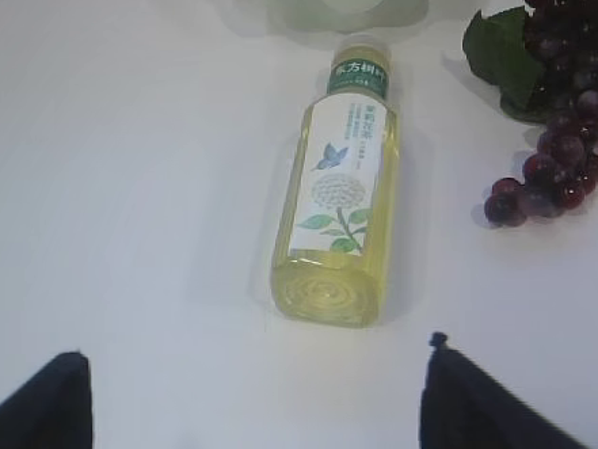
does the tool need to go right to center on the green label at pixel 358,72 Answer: yes
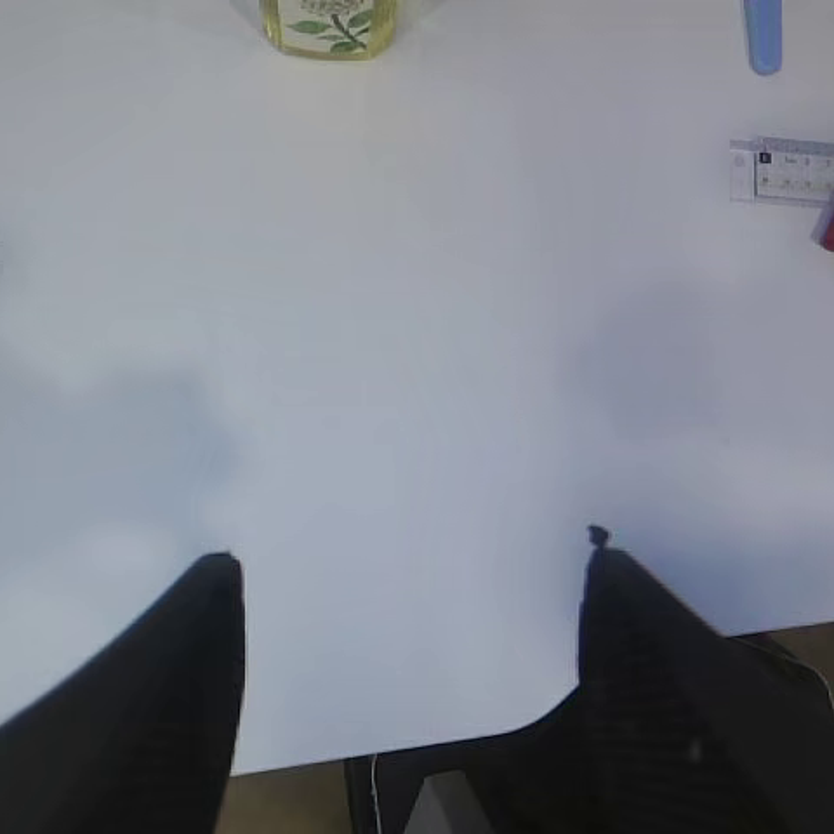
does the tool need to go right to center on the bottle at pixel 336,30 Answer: no
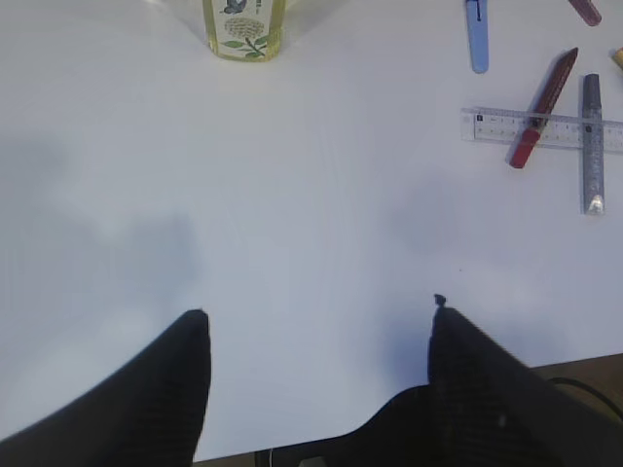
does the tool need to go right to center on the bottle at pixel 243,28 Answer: no
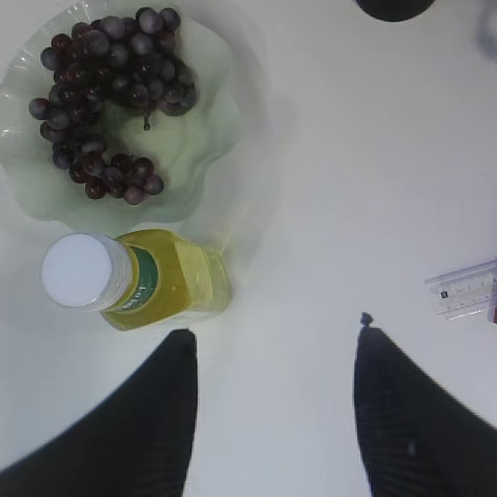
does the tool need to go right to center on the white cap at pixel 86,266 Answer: no
